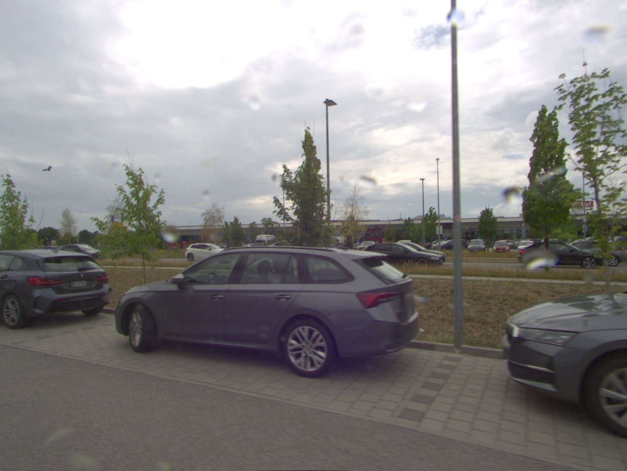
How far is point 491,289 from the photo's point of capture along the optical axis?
1242 centimetres

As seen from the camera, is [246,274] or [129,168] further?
[129,168]

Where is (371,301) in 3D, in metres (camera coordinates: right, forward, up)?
(0.63, 4.19, -0.69)

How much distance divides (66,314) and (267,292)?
6342 mm

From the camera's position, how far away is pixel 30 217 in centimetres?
1755

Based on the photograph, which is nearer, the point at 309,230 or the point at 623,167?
the point at 623,167

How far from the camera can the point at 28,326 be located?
7.09 meters

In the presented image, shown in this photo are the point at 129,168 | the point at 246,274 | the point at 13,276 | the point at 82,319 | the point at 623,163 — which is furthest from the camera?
the point at 129,168

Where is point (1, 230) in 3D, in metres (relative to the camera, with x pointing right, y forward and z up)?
(-14.38, 17.36, 0.22)

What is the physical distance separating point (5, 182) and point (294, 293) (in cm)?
1907

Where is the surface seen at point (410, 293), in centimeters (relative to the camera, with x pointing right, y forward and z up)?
(119, 476, -68)

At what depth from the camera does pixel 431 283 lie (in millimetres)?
13552

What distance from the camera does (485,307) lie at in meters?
11.8

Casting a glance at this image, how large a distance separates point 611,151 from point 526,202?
27.0 feet

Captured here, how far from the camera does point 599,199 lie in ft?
27.6

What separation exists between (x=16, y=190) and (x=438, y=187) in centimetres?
3885

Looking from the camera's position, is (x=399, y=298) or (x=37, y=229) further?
(x=37, y=229)

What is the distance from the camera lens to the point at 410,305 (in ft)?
14.8

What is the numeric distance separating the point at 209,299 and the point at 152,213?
11269 mm

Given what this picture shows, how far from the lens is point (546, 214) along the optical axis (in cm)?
1572

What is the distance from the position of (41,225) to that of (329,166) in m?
13.8

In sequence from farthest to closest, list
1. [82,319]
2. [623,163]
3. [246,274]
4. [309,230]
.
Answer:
[309,230] → [623,163] → [82,319] → [246,274]

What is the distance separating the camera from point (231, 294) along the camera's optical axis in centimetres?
477
